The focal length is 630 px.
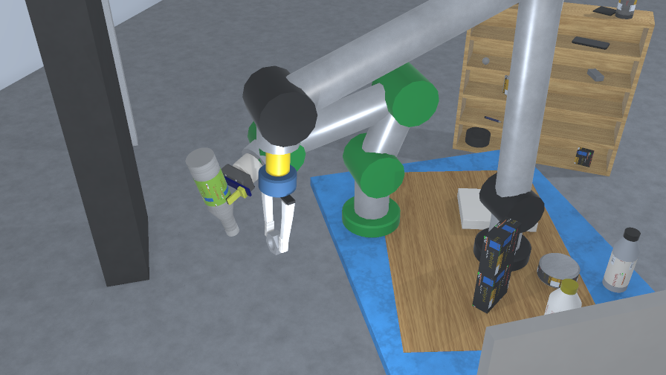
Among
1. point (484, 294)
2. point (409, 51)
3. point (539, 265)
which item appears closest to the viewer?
point (409, 51)

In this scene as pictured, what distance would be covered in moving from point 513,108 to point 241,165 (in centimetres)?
58.1

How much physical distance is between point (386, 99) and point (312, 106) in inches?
15.44

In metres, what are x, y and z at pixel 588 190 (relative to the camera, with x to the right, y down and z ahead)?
(1.107, 0.011, 2.721)

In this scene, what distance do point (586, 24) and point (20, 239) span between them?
2462mm

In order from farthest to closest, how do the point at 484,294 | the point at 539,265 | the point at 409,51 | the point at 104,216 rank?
the point at 104,216 > the point at 539,265 > the point at 484,294 > the point at 409,51

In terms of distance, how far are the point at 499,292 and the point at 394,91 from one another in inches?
18.41

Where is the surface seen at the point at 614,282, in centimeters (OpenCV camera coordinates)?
(59.4, 20.0, 132.5)

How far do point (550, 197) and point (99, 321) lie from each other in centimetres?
148.9

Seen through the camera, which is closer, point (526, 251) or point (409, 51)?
point (409, 51)

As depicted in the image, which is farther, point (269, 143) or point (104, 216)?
point (104, 216)

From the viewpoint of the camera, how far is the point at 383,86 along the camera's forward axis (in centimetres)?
134.7

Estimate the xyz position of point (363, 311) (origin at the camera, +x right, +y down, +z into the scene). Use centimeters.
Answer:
(6.3, 25.9, 131.1)

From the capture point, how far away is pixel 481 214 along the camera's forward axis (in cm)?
151.6

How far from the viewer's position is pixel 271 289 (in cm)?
222.7

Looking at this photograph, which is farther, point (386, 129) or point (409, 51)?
point (386, 129)

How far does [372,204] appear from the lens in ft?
4.81

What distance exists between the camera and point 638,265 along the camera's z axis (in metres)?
2.32

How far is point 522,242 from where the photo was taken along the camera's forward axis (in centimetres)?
141.8

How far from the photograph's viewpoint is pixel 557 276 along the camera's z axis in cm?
132.8

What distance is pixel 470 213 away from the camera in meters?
1.52

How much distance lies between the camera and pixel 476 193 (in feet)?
5.22

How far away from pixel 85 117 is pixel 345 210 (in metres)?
0.88
